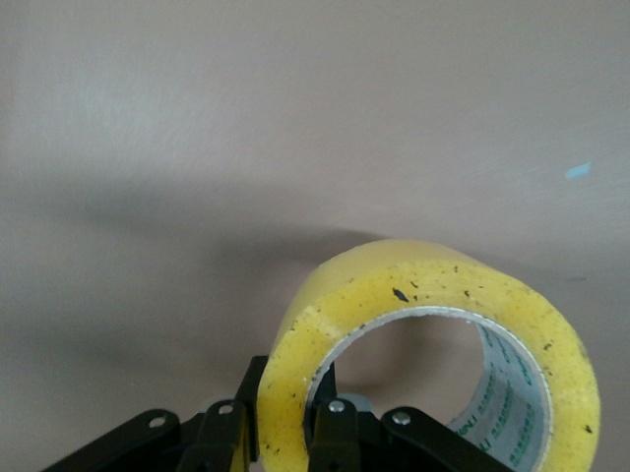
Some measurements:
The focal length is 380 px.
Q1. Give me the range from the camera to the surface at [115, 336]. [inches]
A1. 10.0 in

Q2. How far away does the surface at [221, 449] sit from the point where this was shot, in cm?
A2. 9.0 cm

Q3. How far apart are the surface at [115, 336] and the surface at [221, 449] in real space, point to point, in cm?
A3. 19.8 cm

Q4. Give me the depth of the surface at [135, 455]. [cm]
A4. 9.7 cm

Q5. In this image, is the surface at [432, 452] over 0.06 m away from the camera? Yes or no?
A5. yes

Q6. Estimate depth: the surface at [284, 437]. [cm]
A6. 12.5 cm

